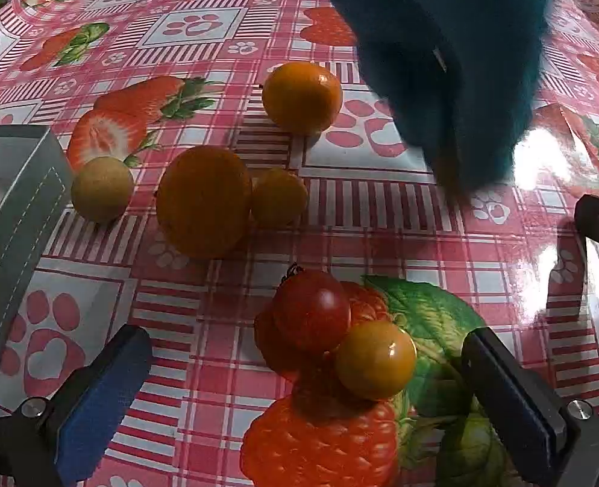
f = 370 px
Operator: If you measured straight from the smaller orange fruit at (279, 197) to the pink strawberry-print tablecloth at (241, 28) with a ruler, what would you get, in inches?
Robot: 7.1 inches
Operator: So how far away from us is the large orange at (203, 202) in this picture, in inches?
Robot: 4.3 inches
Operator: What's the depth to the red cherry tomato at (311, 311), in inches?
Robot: 4.1 inches
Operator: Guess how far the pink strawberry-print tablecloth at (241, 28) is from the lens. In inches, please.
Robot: 9.3 inches
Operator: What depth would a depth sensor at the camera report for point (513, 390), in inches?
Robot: 3.0 inches
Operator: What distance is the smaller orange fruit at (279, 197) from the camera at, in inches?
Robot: 5.2 inches
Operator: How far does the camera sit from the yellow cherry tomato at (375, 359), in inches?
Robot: 3.7 inches
